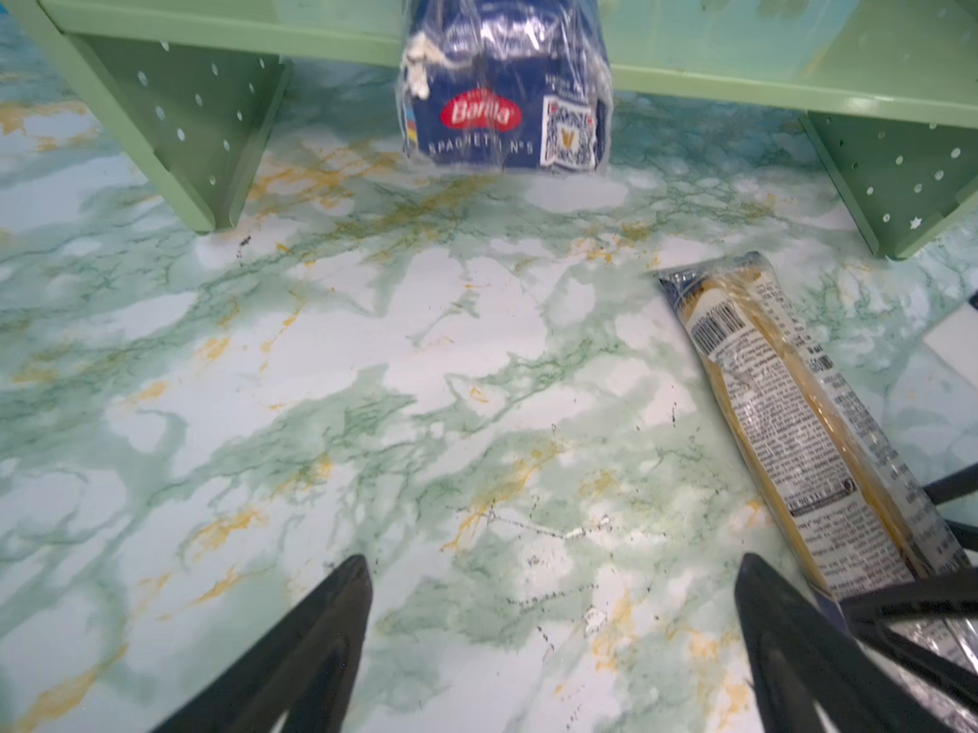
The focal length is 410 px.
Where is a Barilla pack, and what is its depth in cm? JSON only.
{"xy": [503, 95], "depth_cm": 11.9}
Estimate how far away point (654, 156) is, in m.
0.362
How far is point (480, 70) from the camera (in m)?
0.114
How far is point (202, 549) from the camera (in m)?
0.185
